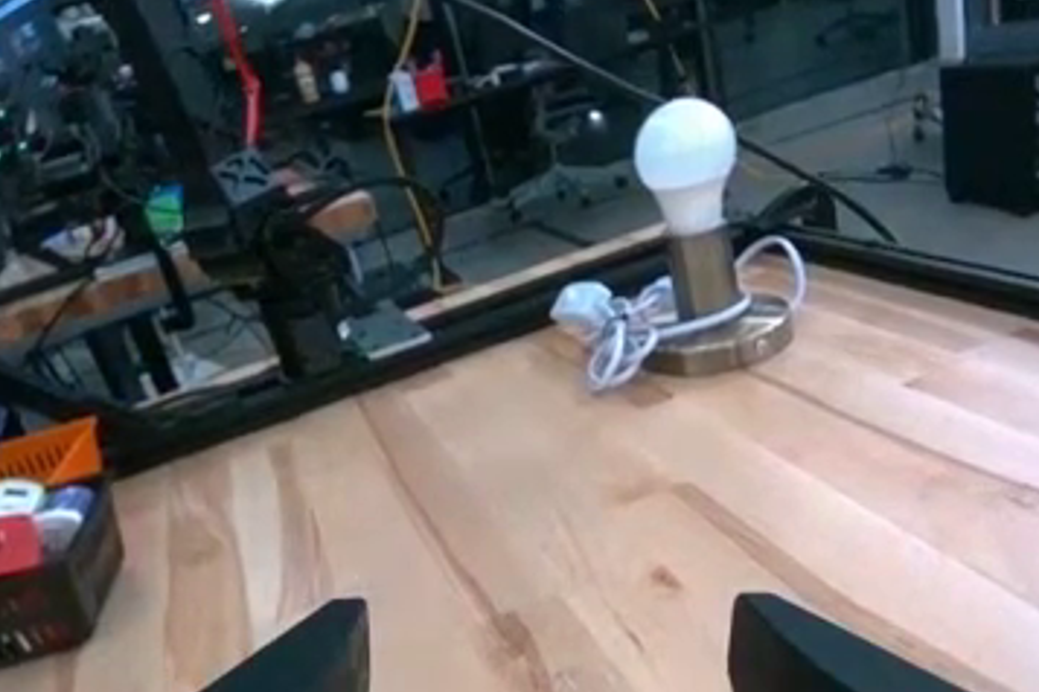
How wide is the white bulb at [691, 135], so I know how far to open the claw in millimetres? Leave out the unit.
Answer:
56
Let me know the length of the white bulb at [691, 135]. I need it in millimetres. Leave out the unit.
Answer:
80
Camera-to-white bulb at [691, 135] range in millimetres? Leave out the unit.
Answer:
573
